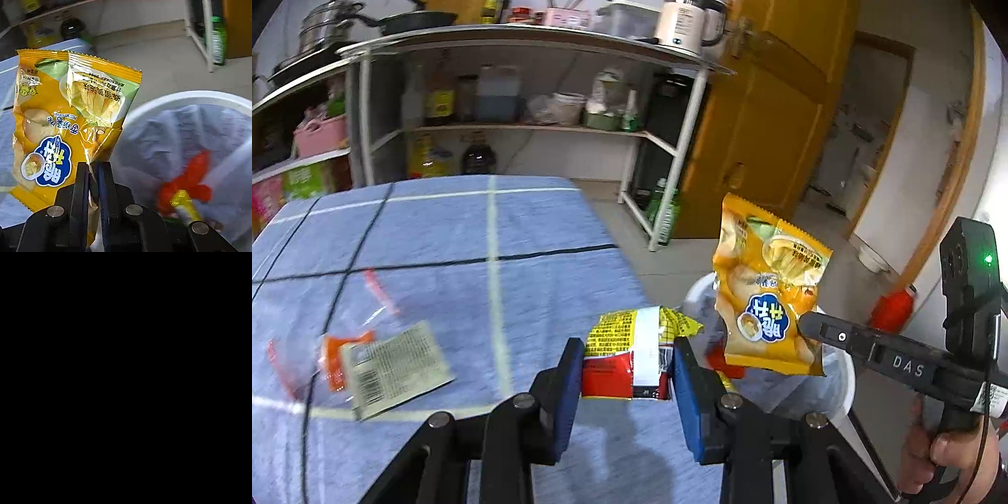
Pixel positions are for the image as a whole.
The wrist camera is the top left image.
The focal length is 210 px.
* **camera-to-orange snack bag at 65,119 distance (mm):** 138
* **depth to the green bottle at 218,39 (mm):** 837
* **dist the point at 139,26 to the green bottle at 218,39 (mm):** 540
